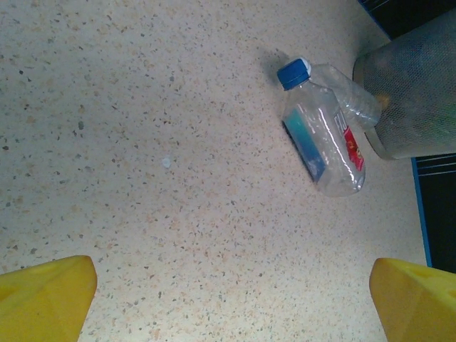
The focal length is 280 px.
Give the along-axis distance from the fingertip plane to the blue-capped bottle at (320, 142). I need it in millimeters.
218 millimeters
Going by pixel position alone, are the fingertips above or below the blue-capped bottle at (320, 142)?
below
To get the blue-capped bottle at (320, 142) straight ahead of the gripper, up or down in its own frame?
down
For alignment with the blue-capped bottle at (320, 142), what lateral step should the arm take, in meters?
right 0.10 meters
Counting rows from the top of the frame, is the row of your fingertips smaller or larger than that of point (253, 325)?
smaller
